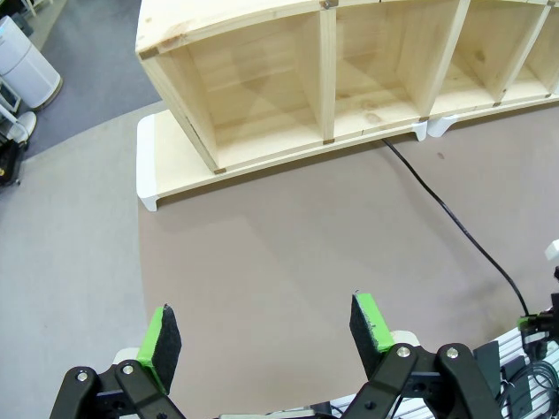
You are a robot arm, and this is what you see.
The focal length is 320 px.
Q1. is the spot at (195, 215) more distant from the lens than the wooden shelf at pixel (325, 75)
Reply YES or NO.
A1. YES.

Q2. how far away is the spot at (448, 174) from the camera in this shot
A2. Approx. 0.55 meters.

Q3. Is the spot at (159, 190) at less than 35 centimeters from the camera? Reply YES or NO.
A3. NO.

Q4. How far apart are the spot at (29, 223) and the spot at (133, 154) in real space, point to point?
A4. Approx. 0.53 meters.

